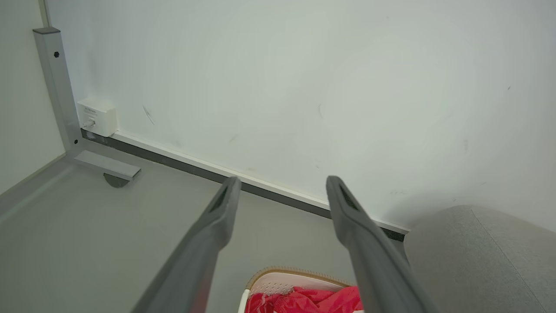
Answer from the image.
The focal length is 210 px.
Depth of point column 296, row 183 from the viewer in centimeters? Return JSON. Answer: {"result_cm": 73.3}
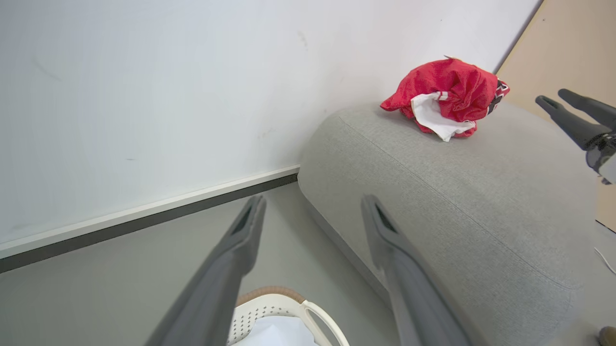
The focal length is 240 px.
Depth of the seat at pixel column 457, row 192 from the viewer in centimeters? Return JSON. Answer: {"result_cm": 37.5}
